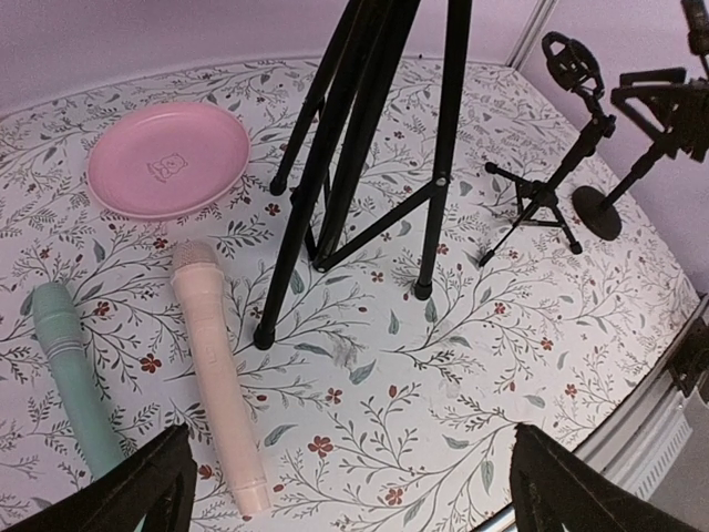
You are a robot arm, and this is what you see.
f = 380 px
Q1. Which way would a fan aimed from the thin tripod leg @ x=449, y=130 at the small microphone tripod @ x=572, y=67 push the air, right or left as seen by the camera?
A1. right

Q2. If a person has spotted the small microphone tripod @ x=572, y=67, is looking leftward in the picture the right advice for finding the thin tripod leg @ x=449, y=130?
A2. yes

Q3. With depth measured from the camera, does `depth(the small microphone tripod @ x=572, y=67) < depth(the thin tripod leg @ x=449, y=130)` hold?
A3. no

